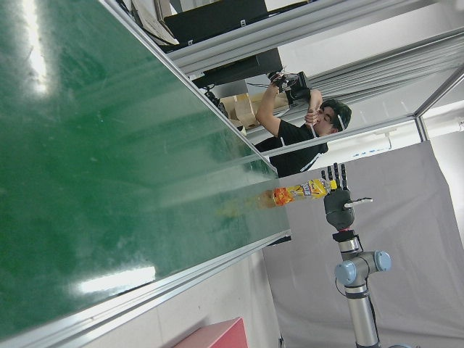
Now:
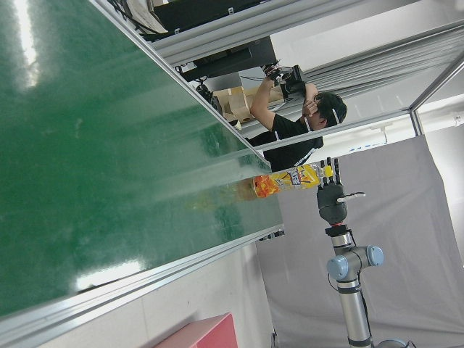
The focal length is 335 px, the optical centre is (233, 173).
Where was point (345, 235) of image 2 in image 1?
[352, 240]
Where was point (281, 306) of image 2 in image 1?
[288, 311]
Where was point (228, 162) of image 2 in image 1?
[235, 168]
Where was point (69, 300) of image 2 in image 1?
[102, 304]
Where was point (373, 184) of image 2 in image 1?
[378, 190]
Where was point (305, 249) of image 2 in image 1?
[311, 255]
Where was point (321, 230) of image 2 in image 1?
[328, 235]
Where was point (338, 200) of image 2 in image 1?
[345, 205]
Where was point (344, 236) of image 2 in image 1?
[351, 242]
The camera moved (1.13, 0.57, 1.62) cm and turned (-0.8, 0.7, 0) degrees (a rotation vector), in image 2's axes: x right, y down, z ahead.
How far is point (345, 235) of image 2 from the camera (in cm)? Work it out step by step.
Same point in image 1: (352, 240)
Lens distortion: small
With the camera's turn undone = (352, 240) rotated by (0.8, -0.7, 0) degrees = (347, 235)
Parallax in x = 347 − 345 = 2 px, too small to triangulate
Depth by eye ≈ 127.6 cm
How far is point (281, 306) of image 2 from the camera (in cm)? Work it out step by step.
Same point in image 1: (288, 311)
Lens distortion: small
With the camera's turn undone = (288, 311) rotated by (0.8, -0.7, 0) degrees = (284, 305)
Parallax in x = 284 − 281 = 3 px, too small to triangulate
Depth by eye ≈ 167.7 cm
